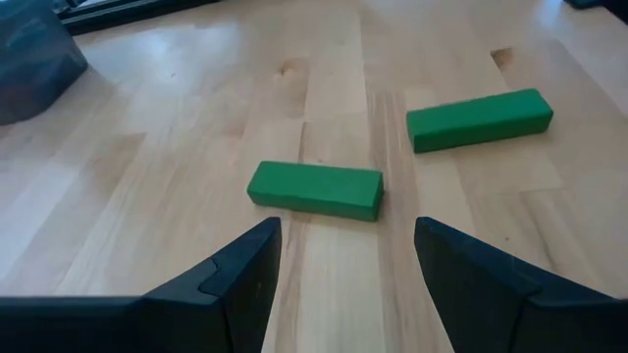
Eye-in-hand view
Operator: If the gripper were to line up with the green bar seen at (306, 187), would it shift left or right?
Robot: left
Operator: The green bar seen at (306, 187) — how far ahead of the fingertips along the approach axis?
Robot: 67 mm
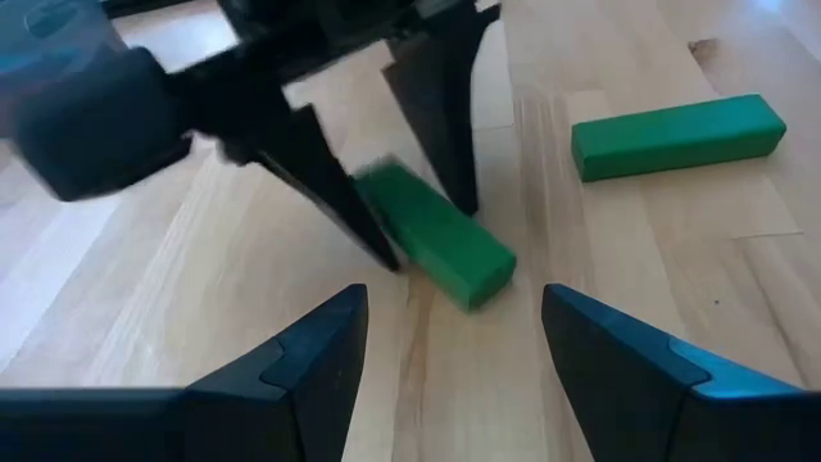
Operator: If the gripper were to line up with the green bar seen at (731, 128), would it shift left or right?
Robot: right
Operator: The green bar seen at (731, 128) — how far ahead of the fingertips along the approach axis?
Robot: 71 mm
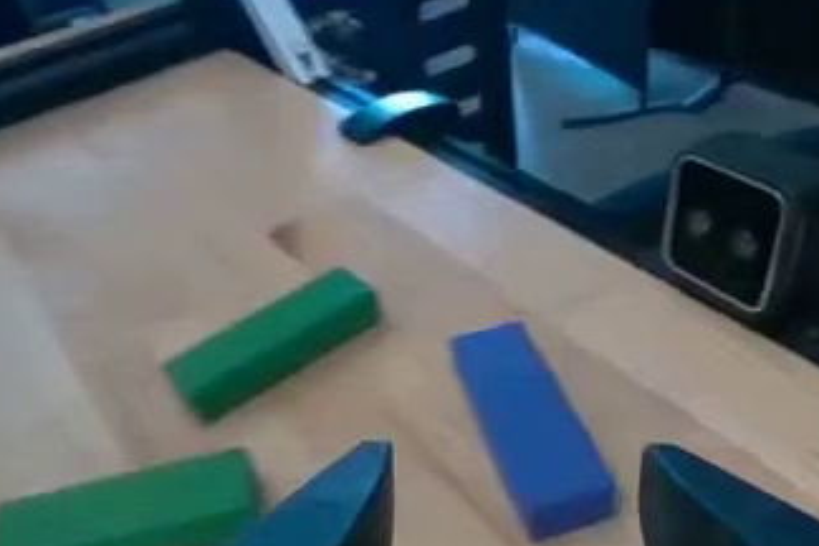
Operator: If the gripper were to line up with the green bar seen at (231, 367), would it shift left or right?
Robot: left
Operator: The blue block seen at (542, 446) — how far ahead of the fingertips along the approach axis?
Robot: 107 mm
